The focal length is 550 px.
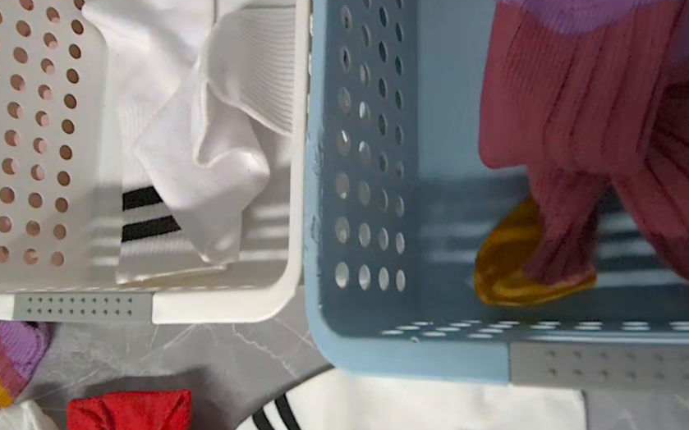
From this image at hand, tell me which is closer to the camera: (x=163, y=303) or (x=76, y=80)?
(x=163, y=303)

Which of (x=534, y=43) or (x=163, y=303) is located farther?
(x=163, y=303)

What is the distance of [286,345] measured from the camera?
282 millimetres

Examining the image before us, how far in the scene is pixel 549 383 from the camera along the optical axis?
14.7 centimetres

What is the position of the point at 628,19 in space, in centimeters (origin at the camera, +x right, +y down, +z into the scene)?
(8.8, -5.6, 16.7)

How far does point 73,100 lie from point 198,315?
208mm

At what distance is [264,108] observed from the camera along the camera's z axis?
0.911ft

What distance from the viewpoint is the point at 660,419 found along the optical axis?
0.673 feet

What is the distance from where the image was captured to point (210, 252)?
274 millimetres

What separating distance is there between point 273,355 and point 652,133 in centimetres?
19.5

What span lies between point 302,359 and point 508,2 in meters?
0.179

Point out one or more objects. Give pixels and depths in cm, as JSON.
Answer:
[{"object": "blue basket", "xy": [400, 345], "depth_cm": 16.7}]

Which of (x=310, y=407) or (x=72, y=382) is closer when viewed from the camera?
(x=310, y=407)

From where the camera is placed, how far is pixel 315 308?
0.592 ft

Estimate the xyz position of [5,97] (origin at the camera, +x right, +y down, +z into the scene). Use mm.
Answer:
(-184, -60, 307)

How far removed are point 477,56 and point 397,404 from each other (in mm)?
153

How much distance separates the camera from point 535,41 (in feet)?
0.616

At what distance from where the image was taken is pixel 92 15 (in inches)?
13.35
